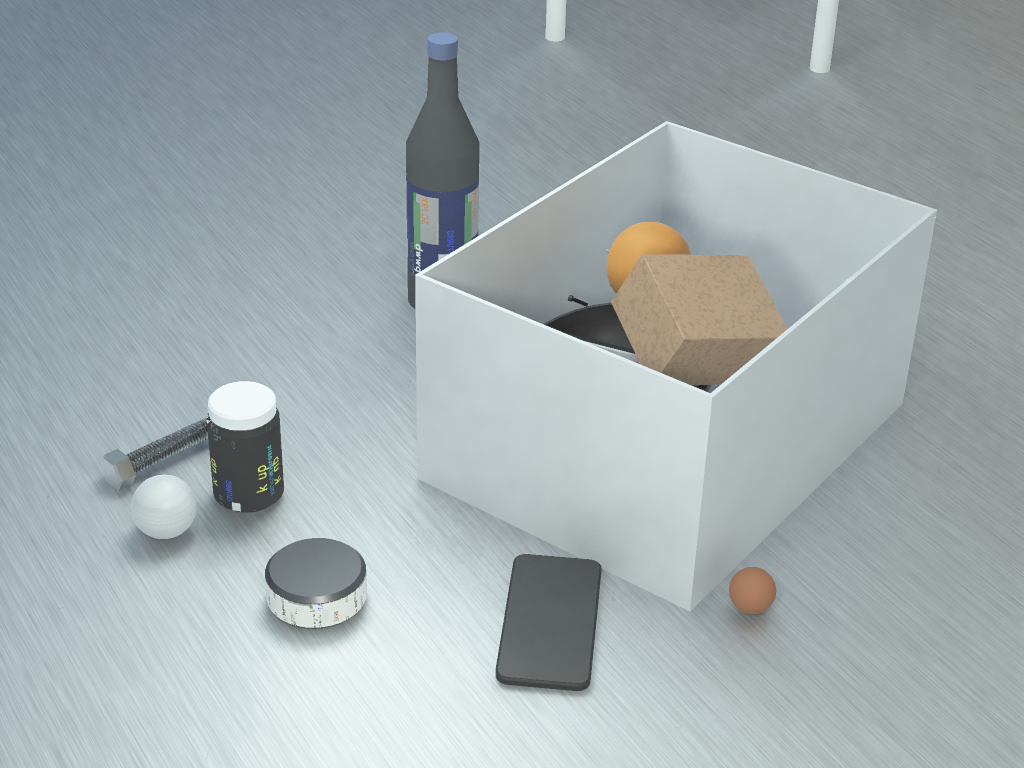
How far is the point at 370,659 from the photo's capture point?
1.42m

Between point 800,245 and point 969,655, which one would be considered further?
point 800,245

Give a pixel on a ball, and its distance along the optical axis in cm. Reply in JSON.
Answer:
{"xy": [163, 506], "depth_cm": 150.9}

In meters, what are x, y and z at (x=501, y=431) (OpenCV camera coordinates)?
(-0.009, 0.042, 1.525)

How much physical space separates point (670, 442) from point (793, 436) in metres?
0.17

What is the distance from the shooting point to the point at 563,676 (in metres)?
1.40

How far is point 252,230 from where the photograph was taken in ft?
6.61

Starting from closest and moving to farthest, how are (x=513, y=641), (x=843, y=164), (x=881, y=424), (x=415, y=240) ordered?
1. (x=513, y=641)
2. (x=881, y=424)
3. (x=415, y=240)
4. (x=843, y=164)

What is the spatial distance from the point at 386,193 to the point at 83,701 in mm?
889

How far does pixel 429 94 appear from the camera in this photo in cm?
175.5

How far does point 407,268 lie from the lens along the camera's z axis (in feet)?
6.15

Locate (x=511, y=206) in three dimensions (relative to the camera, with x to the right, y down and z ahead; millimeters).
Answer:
(-1, -212, 2078)

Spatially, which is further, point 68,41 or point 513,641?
point 68,41

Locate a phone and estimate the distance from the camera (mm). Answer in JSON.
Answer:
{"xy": [549, 623], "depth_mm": 1451}

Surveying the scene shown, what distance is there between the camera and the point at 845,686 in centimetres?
140.8

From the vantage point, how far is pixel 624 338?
1655 millimetres

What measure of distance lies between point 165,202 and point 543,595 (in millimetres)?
833

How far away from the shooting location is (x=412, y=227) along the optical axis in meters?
1.82

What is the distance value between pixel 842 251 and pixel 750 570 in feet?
1.29
